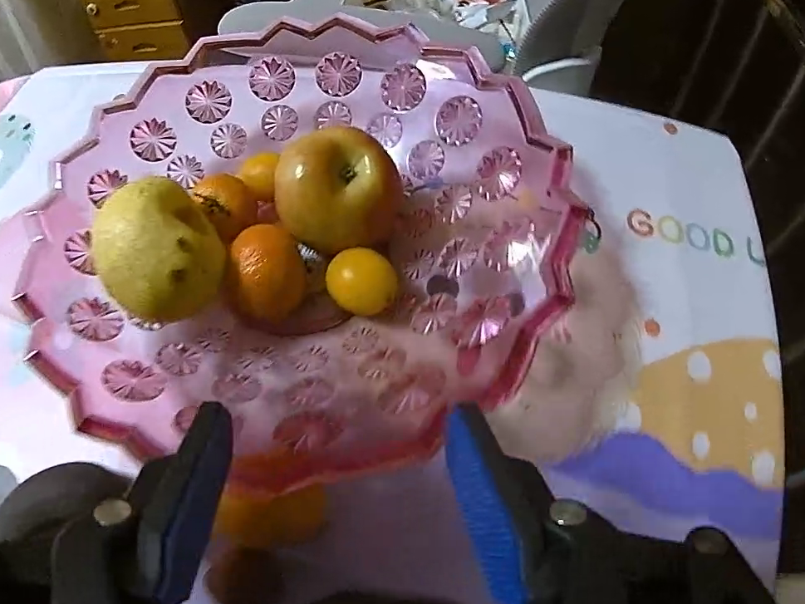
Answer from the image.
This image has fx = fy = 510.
**If the pink scalloped fruit bowl at (138, 375) and the yellow pear were each laid flat in a case, which would need the shorter case, the pink scalloped fruit bowl at (138, 375) or the yellow pear? Return JSON.**
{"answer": "the yellow pear"}

**If someone behind the camera can't find the yellow pear, should I say check to the left or right of the apple? Return JSON.**
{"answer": "left"}

**Which of the yellow pear or the apple does not have the other one to its left, from the camera's view? Return JSON.**
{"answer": "the yellow pear"}

